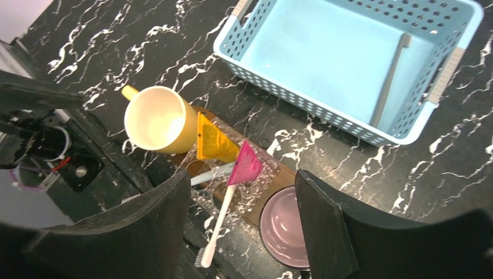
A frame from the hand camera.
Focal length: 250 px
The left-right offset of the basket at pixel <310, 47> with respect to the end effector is 114 mm to the right.
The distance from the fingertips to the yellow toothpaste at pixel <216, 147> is 130 mm.
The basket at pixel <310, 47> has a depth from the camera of 425 mm.
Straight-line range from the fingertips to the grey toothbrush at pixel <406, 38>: 399 mm.
